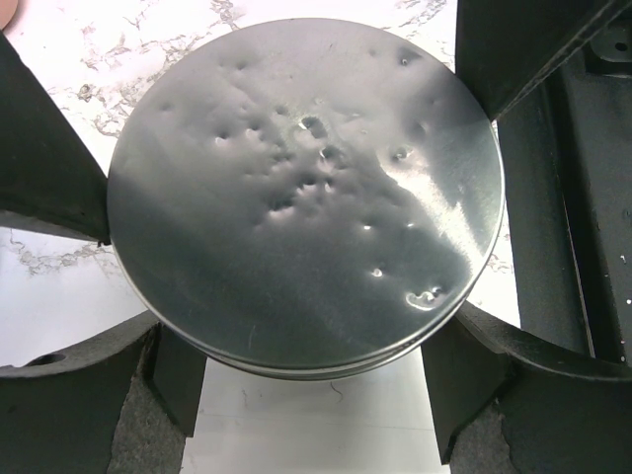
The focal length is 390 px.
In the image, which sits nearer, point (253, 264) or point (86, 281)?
point (253, 264)

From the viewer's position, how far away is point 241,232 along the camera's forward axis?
0.242ft

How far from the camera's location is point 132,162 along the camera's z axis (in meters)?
0.080

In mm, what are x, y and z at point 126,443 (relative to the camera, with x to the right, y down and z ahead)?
(-38, 40, 75)

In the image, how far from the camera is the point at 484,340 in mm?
86

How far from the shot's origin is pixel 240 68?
8.7 cm

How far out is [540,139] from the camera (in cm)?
21.1

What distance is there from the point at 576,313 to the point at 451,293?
0.147 metres

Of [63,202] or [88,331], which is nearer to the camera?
[63,202]

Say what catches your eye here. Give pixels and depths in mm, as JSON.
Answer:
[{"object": "round metal tin", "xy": [307, 189], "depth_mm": 76}]

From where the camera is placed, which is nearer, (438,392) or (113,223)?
(113,223)

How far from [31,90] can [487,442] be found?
0.112m

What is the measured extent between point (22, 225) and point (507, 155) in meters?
0.206

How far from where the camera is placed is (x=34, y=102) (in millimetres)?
65

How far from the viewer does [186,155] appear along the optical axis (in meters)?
0.080

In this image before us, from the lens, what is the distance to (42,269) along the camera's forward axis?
18.1 cm

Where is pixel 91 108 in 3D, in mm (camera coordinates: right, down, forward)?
(-129, -73, 215)
